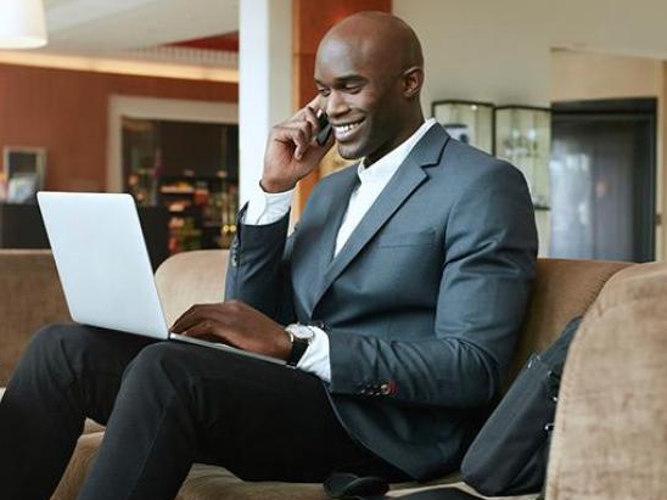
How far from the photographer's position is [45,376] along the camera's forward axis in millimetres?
2314

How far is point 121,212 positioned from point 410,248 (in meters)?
0.51

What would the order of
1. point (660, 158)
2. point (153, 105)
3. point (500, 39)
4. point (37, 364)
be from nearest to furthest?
1. point (37, 364)
2. point (500, 39)
3. point (660, 158)
4. point (153, 105)

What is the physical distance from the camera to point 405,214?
232 centimetres

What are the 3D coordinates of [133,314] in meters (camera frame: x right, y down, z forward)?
(-0.35, 0.11, 2.23)

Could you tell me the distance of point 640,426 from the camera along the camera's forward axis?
1364 millimetres

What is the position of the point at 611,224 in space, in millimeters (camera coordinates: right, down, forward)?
(2771, -255, 12969)

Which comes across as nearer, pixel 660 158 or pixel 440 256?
pixel 440 256

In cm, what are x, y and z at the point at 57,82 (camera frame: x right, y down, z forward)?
(-319, -194, 1484)

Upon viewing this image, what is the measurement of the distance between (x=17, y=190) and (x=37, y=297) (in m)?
6.21

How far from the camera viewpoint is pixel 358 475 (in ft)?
7.32

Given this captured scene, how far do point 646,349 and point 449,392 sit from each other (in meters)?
0.79

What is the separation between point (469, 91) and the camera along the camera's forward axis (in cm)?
902

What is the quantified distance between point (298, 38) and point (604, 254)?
19.2 feet

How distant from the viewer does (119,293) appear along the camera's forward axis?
7.35 feet

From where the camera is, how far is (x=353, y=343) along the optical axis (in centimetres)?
213

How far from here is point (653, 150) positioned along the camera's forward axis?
1273 centimetres

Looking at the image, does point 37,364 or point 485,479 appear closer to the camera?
point 485,479

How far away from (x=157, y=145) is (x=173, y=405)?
13897 millimetres

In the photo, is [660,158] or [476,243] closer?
[476,243]

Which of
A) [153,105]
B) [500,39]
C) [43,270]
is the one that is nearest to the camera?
[43,270]

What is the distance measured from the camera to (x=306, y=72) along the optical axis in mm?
8126

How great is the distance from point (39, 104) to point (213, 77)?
2465 mm
